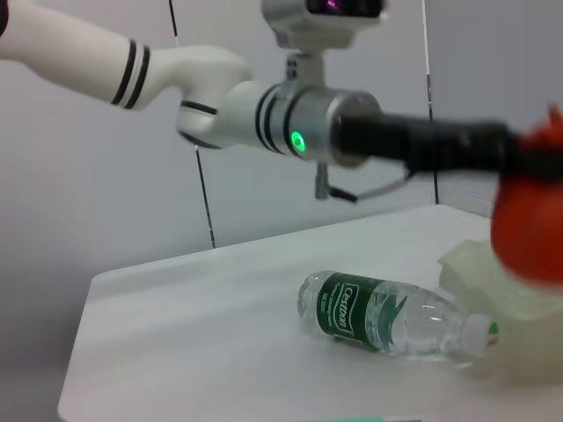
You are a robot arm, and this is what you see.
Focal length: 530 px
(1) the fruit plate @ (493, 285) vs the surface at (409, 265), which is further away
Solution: The surface at (409, 265)
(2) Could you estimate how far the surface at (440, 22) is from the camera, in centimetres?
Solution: Around 86.6 centimetres
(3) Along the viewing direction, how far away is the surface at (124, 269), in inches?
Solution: Around 33.2 inches
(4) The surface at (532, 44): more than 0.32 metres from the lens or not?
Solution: Yep
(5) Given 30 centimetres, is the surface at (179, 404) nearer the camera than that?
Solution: Nope
